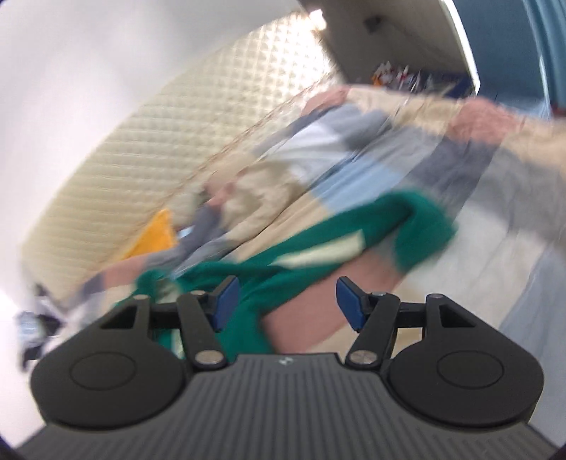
Operator: I'd like the distance from the camera to the point at (x=287, y=334). I need it in mm.
Robot: 365 millimetres
Operator: How far is the point at (x=98, y=331) from me, looking through this camera (mm)?
Robot: 55 millimetres
Operator: Estimate depth: the point at (x=388, y=215). I need it in mm.
Robot: 399 millimetres
